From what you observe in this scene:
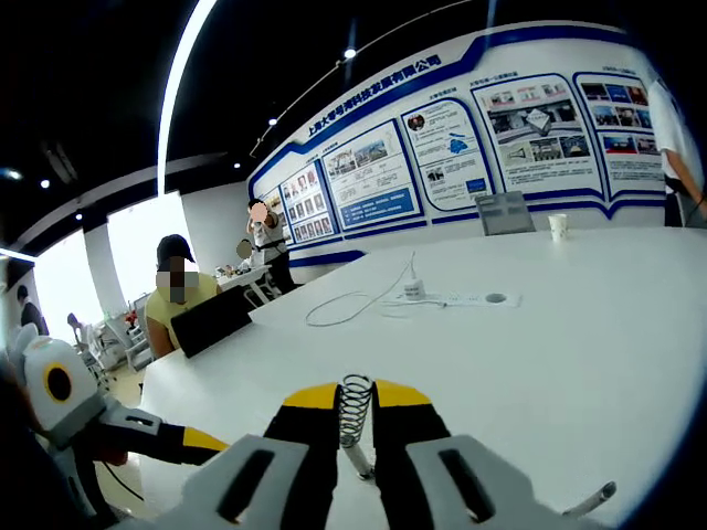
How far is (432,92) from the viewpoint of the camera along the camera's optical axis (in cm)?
159.5

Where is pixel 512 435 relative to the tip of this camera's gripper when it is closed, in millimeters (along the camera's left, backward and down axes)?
(-126, -2, 76)

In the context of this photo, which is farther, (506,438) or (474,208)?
(474,208)

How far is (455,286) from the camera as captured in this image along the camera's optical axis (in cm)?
47.6

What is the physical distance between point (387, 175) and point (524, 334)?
92.29 inches

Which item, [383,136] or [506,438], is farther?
[383,136]

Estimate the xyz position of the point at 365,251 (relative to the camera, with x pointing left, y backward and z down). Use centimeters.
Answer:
(-9.1, -292.0, -28.0)

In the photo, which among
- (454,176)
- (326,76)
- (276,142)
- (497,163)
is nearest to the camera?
(497,163)

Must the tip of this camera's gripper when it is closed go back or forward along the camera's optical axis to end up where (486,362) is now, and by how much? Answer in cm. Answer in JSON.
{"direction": "forward", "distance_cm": 10.6}

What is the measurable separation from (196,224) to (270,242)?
2.58 m

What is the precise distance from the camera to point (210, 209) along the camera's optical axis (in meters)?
3.82

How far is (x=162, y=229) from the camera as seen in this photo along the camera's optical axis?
3124 mm

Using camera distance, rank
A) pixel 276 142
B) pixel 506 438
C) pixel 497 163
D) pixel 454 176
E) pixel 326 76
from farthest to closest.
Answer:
pixel 276 142, pixel 326 76, pixel 454 176, pixel 497 163, pixel 506 438

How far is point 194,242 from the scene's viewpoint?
361.4cm

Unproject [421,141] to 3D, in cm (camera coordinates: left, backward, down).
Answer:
(-60.7, -190.9, -125.9)

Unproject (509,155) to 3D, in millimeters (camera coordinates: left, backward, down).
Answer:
(-1261, -1440, -983)

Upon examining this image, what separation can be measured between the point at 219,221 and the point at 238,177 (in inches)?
41.89

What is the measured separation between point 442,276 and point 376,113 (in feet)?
7.46

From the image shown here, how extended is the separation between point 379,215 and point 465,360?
8.026 feet

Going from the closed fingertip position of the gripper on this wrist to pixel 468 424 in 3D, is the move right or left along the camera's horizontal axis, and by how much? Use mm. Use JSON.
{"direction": "right", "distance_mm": 97}

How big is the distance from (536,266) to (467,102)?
1878mm

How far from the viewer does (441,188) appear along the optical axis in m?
1.99

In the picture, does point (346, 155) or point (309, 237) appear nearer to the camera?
point (346, 155)

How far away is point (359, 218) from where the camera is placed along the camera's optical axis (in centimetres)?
277.0

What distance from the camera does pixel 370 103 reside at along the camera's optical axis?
6.674 ft

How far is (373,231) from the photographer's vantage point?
270.7 centimetres

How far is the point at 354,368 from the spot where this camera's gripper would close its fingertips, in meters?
0.20
